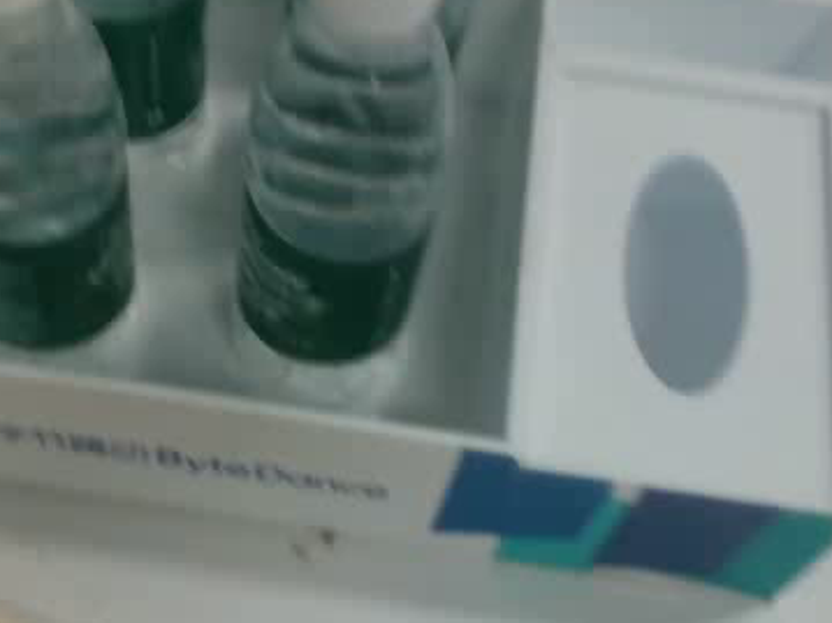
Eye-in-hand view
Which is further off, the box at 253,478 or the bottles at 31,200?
The box.

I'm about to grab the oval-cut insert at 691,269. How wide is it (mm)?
38 millimetres.

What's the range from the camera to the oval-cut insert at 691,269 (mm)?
440 millimetres.

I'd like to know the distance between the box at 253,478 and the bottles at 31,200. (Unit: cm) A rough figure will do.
11 centimetres.

